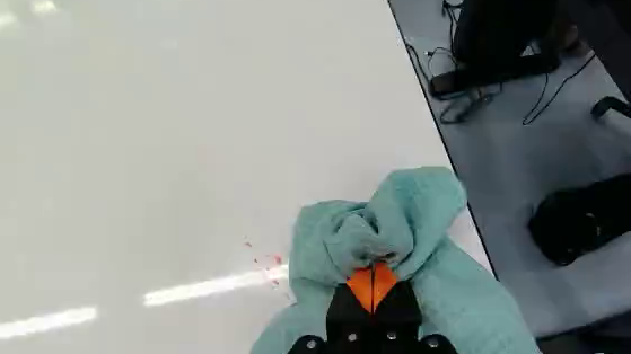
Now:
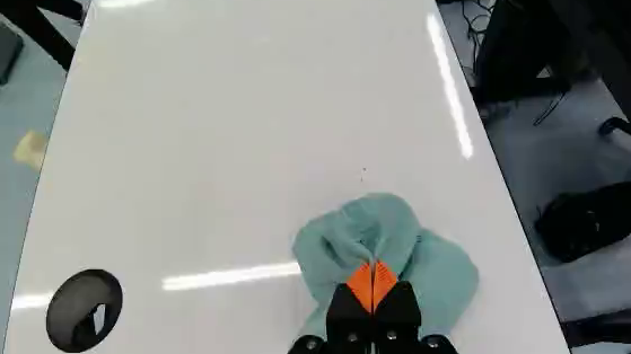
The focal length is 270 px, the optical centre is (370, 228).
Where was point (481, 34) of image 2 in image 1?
[457, 9]
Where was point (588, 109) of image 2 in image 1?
[581, 90]
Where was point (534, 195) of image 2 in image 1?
[525, 192]
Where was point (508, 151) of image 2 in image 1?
[494, 143]
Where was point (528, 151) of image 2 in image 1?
[516, 141]
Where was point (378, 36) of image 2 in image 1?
[297, 37]
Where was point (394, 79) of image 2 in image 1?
[320, 104]
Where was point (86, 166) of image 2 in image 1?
out of view
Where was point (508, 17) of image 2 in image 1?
out of view
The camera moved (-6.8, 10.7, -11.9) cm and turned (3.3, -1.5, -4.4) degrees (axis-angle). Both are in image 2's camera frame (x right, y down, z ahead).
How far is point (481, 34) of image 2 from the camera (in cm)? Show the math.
Same point in image 1: (457, 9)
Lens distortion: small
Without the rotation = (457, 9) rotated by (-3.3, 1.5, 4.4) degrees = (476, 39)
Shift in x = 476 − 481 = -5 px, too small to triangulate
Depth ≈ 150.2 cm
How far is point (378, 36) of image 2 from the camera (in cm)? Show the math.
Same point in image 1: (297, 37)
Lens distortion: small
Without the rotation = (297, 37) rotated by (-3.3, 1.5, 4.4) degrees = (321, 56)
Shift in x = 321 − 378 = -57 px
Pixels from centre = 321 − 370 = -49 px
Depth = (focal length × move right − pixels from centre × move ahead) / shift = (270 × (-6.8) − (-49) × (-11.9)) / (-57) = (-1836 − 583.1) / (-57) = -2419.1 / (-57) = 42.4 cm
